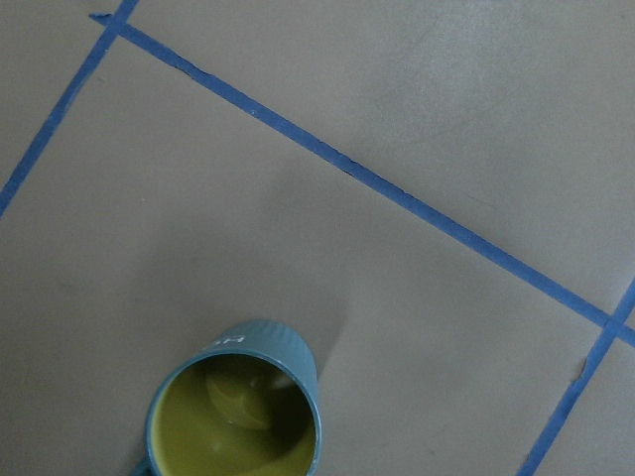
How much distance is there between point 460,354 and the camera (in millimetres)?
312

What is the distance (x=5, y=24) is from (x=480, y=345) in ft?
1.286

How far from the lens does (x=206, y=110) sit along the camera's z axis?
0.312 metres

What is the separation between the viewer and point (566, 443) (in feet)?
1.023

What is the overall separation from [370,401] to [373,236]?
0.366ft

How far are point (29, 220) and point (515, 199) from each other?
1.083 feet

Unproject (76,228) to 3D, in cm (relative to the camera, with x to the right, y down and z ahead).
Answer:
(-16.3, -0.5, 31.0)

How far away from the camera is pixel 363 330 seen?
311 millimetres

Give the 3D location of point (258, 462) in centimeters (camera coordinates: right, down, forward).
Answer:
(-3.6, 13.6, 27.6)

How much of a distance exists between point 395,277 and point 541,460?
16.0 centimetres

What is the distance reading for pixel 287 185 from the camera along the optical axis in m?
0.312

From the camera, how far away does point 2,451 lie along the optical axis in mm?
307

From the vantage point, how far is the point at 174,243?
310 millimetres

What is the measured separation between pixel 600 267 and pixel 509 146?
0.104 meters

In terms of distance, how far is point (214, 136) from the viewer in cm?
31.2

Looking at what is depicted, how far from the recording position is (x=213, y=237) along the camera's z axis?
0.311 metres

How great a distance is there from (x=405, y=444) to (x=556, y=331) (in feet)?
0.421

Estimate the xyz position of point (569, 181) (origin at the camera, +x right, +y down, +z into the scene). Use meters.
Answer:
(0.171, -0.037, 0.314)
